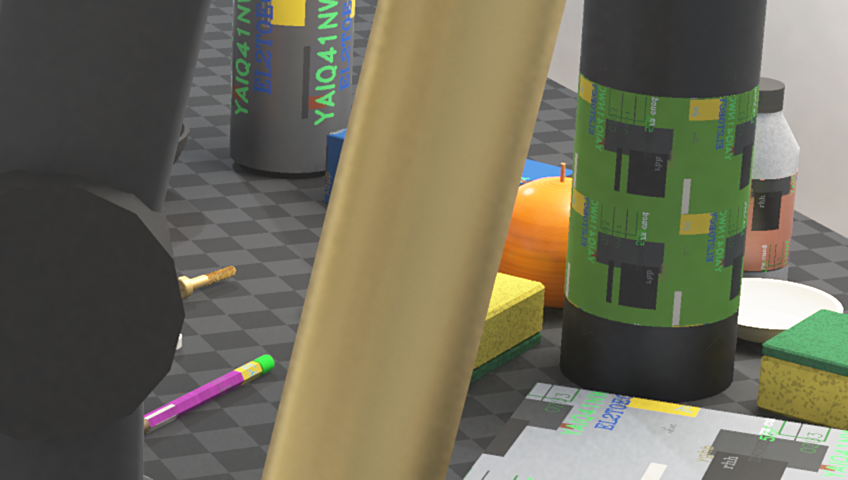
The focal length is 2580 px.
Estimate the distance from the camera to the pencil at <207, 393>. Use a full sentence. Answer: The camera's distance to the pencil at <207, 393> comes out to 1.23 m.
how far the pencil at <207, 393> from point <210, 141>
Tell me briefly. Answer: Straight-line distance, the pencil at <207, 393> to point <210, 141>: 0.45 m.
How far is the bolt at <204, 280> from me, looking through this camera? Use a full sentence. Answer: The camera's distance to the bolt at <204, 280> comes out to 1.39 m.
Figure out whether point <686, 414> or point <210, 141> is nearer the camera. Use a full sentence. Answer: Of point <686, 414> and point <210, 141>, the one nearer the lens is point <686, 414>.
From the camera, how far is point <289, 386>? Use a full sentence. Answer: The distance between the lens and point <289, 386> is 0.65 m.
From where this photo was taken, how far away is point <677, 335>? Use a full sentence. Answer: The distance from the camera to point <677, 335> is 1.26 m.
